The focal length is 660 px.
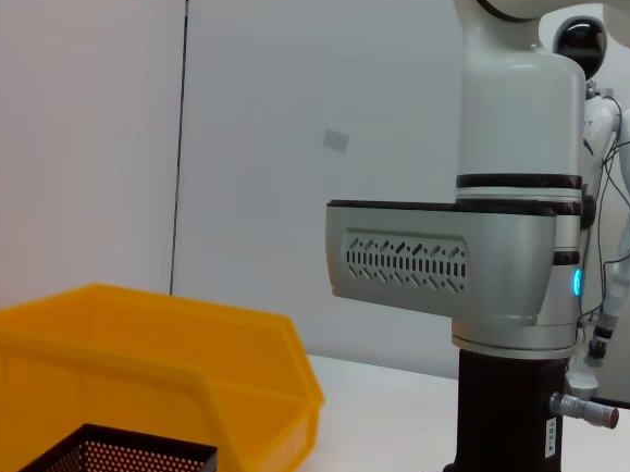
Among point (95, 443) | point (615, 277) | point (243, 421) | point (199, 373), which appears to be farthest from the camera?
point (615, 277)

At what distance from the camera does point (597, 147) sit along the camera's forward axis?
7.247 feet

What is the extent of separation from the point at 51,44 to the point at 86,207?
0.163 m

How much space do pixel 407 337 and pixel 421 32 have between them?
0.355 metres

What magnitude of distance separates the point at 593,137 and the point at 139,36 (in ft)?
6.037

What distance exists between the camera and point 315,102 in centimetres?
78.5

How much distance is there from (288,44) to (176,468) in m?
0.574

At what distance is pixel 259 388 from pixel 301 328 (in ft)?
1.012

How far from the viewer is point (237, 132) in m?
0.814

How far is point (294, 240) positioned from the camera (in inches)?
32.06

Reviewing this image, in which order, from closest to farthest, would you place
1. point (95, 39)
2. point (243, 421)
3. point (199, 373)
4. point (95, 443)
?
1. point (95, 443)
2. point (199, 373)
3. point (243, 421)
4. point (95, 39)

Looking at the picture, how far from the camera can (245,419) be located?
523mm

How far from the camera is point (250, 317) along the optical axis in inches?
20.41

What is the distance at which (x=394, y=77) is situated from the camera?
2.489 feet

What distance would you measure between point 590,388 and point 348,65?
1.927m

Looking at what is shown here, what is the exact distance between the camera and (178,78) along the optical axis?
818mm

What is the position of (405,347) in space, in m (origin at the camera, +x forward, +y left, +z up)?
(0.797, -0.108, -0.134)

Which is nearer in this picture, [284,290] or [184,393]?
[184,393]

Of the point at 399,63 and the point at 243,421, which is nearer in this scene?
the point at 243,421

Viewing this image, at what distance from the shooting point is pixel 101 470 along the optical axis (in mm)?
333

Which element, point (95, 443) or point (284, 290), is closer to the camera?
point (95, 443)

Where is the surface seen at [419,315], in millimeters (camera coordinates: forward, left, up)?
(789, -124, -95)

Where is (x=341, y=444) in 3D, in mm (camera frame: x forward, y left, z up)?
(574, -22, -179)
